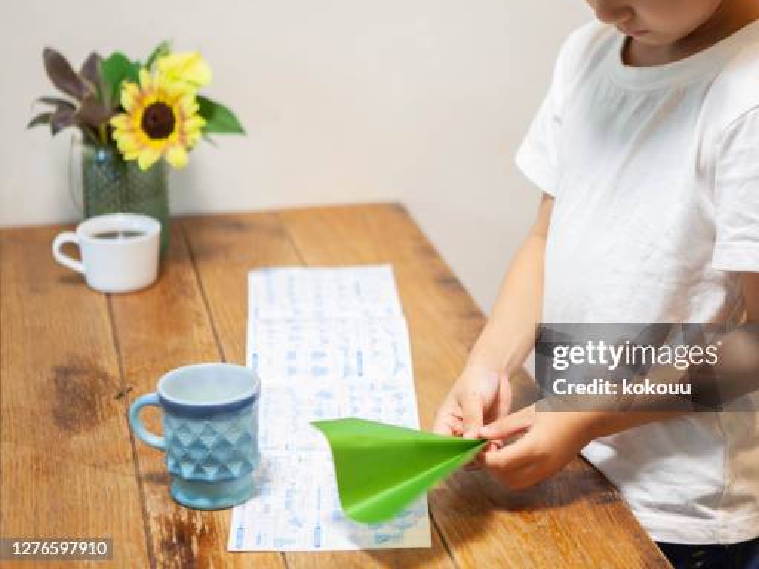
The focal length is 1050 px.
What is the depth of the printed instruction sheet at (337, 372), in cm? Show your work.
Edges: (328, 266), (328, 550)
True size ≈ 28.7 cm
Apparent size = 550 - 266 = 284 px
Distance from the camera = focal length × true size / apparent size = 1050 × 28.7 / 284 = 106.1 cm
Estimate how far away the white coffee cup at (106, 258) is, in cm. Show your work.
Edges: (51, 252), (159, 252)
True size ≈ 13.2 cm
Apparent size = 159 - 51 = 108 px
Distance from the camera = focal length × true size / apparent size = 1050 × 13.2 / 108 = 128.3 cm
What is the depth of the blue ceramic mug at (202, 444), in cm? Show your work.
Edges: (194, 363), (194, 509)
True size ≈ 11.7 cm
Apparent size = 509 - 363 = 146 px
Distance from the camera = focal length × true size / apparent size = 1050 × 11.7 / 146 = 84.1 cm
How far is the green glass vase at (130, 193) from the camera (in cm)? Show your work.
Edges: (83, 145), (161, 255)
True size ≈ 17.0 cm
Apparent size = √((161 - 83)² + (255 - 145)²) = 135 px
Distance from the camera = focal length × true size / apparent size = 1050 × 17.0 / 135 = 132.2 cm
